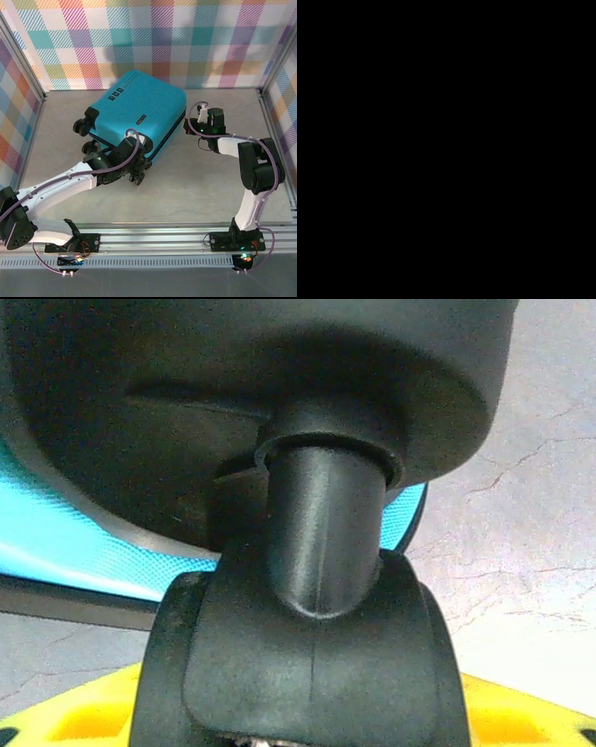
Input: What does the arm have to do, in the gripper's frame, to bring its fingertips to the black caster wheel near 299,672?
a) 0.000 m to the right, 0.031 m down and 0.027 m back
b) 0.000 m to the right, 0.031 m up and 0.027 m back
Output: b) 0.000 m to the right, 0.031 m up and 0.027 m back
